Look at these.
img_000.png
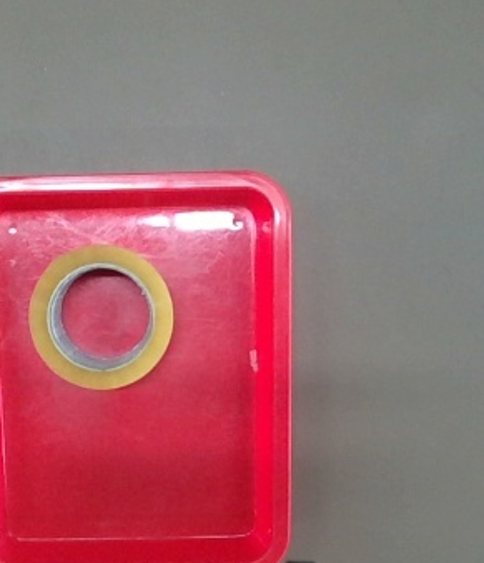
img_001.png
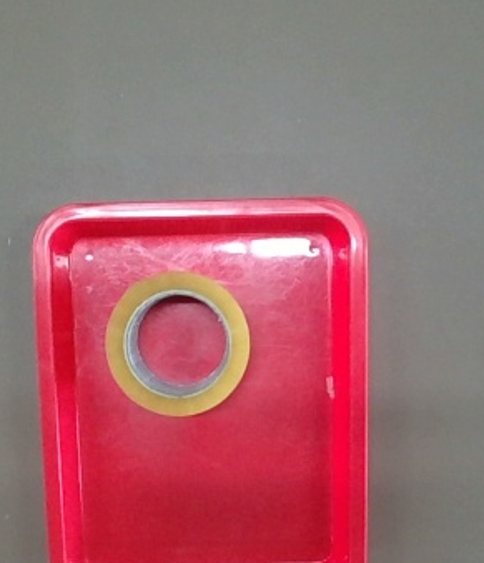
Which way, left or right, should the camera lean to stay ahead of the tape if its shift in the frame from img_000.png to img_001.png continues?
right
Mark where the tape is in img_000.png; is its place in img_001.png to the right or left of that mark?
right
